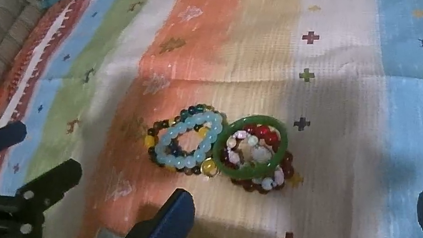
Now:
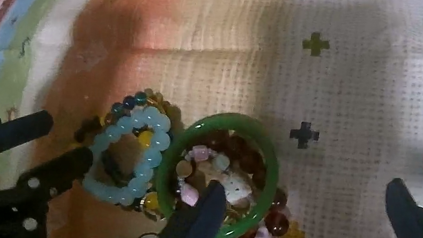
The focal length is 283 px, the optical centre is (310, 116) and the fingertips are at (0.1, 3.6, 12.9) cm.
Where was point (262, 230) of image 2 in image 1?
[279, 168]
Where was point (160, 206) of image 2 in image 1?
[216, 167]
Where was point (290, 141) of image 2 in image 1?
[293, 128]
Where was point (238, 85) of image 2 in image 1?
[262, 99]
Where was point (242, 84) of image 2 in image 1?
[265, 98]
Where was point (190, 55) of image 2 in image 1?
[231, 84]
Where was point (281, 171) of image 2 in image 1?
[289, 143]
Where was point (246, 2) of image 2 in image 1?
[265, 52]
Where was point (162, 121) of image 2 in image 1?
[215, 119]
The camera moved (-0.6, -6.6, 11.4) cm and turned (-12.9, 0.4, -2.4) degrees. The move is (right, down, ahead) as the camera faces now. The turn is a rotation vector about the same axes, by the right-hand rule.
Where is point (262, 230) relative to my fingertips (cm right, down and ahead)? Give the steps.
In image 1: (279, 168)
Lens distortion: large, but it has little effect on this depth
Corrected for the turn = (279, 168) rotated by (12.9, -0.4, 2.4) degrees = (277, 102)
Parallax in y = 102 − 230 = -128 px
Pixels from centre = 102 − 116 = -14 px
Depth = (focal length × move down − pixels from centre × move ahead) / parallax = (283 × (-6.6) − (-14) × 11.4) / (-128) = (-1867.8 − (-159.6)) / (-128) = -1708.2 / (-128) = 13.3 cm
Right of the camera ≈ -2.4 cm
Down from the camera ≈ 5.8 cm
From the fingertips = (right, down, depth) − fingertips = (-2.4, 5.8, 13.3) − (0.1, 3.6, 12.9) = (-2.5, 2.2, 0.4) cm
Between the fingers? no
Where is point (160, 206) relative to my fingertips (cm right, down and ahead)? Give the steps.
In image 1: (216, 167)
Lens distortion: too large to triangulate
Estimated depth ≈ 13.6 cm
Right of the camera ≈ -8.3 cm
Down from the camera ≈ 5.0 cm
From the fingertips = (right, down, depth) − fingertips = (-8.3, 5.0, 13.6) − (0.1, 3.6, 12.9) = (-8.4, 1.4, 0.7) cm
Between the fingers? no
